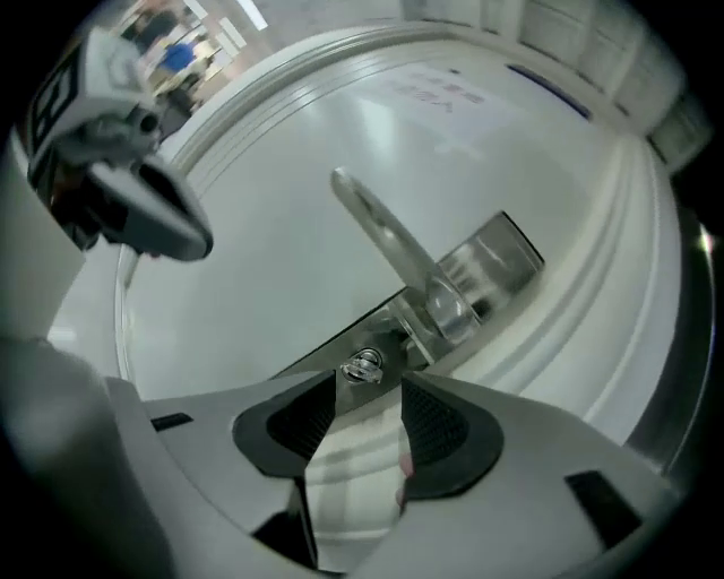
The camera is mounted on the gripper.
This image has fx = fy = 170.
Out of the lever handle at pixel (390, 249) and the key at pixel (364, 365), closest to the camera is the lever handle.
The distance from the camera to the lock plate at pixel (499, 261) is 13.1 cm.
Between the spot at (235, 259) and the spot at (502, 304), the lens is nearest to the spot at (502, 304).
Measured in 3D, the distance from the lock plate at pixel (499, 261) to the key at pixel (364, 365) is 15.3 cm.
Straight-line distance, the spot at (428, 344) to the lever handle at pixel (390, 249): 8.4 cm.
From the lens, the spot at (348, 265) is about 16.7 cm away.
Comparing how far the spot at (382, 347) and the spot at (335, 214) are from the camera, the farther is the spot at (335, 214).
